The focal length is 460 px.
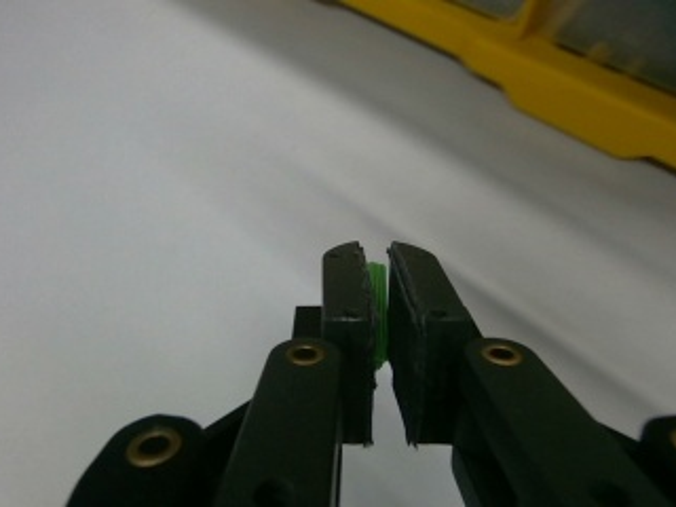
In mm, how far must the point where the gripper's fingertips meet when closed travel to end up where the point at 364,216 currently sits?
67

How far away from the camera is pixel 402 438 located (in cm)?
13.4

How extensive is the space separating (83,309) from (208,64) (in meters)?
0.135

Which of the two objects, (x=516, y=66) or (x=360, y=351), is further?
(x=516, y=66)

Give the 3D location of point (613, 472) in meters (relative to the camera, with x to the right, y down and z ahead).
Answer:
(0.029, 0.023, 0.049)

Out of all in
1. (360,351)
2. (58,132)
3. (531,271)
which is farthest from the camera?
(58,132)

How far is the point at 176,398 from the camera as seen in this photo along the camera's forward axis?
14.4cm

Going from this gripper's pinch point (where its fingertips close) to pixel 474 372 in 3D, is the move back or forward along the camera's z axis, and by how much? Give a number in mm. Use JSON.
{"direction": "back", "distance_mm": 46}

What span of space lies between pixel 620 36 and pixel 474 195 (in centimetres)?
7.7

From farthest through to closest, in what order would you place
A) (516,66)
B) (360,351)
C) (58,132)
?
(58,132)
(516,66)
(360,351)

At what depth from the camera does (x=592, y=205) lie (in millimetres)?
174

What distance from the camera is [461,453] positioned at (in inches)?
2.85

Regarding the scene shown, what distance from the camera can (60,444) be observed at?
138mm

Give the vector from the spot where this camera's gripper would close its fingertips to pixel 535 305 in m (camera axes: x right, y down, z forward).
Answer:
(0.058, 0.011, 0.042)

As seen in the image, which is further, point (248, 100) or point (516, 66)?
point (248, 100)

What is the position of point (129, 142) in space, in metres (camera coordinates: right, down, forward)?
(-0.092, -0.049, 0.203)

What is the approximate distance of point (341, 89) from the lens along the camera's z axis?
0.702 feet

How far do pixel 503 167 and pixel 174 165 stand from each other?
0.137 m

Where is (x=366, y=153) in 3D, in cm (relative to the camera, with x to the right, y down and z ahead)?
(1.2, -4.2, 19.3)

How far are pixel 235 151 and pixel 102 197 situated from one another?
0.057m

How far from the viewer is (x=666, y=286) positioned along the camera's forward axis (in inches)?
6.12

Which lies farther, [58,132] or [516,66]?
[58,132]

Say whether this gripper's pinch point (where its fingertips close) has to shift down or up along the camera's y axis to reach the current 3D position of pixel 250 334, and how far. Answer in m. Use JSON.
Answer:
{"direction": "down", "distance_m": 0.021}

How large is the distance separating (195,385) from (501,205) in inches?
5.01

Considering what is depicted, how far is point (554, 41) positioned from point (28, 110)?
9.36 inches

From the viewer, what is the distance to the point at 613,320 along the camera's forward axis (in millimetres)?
150

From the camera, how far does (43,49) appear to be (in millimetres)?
241
